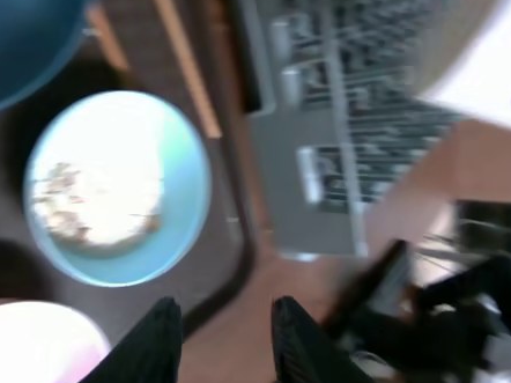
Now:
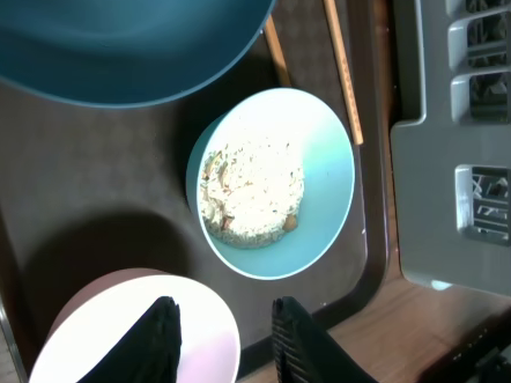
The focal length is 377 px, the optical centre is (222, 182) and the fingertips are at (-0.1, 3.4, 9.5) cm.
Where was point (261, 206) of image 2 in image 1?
[119, 212]
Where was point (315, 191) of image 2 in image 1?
[172, 190]
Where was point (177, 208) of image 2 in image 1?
[24, 228]
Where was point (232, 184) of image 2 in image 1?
[82, 194]
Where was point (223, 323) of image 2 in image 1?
[85, 339]
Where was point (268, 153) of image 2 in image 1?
[118, 158]
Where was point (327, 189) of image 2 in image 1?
[181, 186]
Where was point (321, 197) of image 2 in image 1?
[177, 194]
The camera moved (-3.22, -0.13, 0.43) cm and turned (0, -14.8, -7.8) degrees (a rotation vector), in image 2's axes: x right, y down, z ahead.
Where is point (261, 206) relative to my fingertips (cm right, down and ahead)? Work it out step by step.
Match in image 1: (119, 212)
Lens distortion: small
Corrected for the turn = (119, 212) rotated by (0, 14.8, 7.8) degrees = (216, 204)
Shift in x = 216 - 261 = -45 px
Pixels from centre = 216 - 222 = -6 px
Depth = (focal length * move right - pixels from centre * move ahead) / shift = (377 * (-3.22) - (-6) * 0.43) / (-45) = (-1213.94 - (-2.58)) / (-45) = -1211.36 / (-45) = 26.9 cm
Right of the camera = (x - centre x) * depth / focal length = (261 - 222) * 26.9 / 377 = 2.8 cm
Down from the camera = (y - centre y) * depth / focal length = (206 - 182) * 26.9 / 377 = 1.7 cm
Offset = (right, down, depth) - fingertips = (2.8, 1.7, 26.9) - (-0.1, 3.4, 9.5) = (2.9, -1.7, 17.4) cm
Between the fingers? no
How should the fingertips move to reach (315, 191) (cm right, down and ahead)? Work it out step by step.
Match in image 1: (172, 190)
Lens distortion: small
Corrected for the turn = (172, 190) rotated by (0, 14.8, 7.8) degrees = (269, 190)
Shift in x = 269 - 315 = -46 px
Pixels from centre = 269 - 222 = 47 px
Depth = (focal length * move right - pixels from centre * move ahead) / shift = (377 * (-3.22) - 47 * 0.43) / (-46) = (-1213.94 - 20.21) / (-46) = -1234.15 / (-46) = 26.8 cm
Right of the camera = (x - centre x) * depth / focal length = (315 - 222) * 26.8 / 377 = 6.6 cm
Down from the camera = (y - centre y) * depth / focal length = (191 - 182) * 26.8 / 377 = 0.6 cm
Offset = (right, down, depth) - fingertips = (6.6, 0.6, 26.8) - (-0.1, 3.4, 9.5) = (6.7, -2.8, 17.3) cm
Between the fingers? no
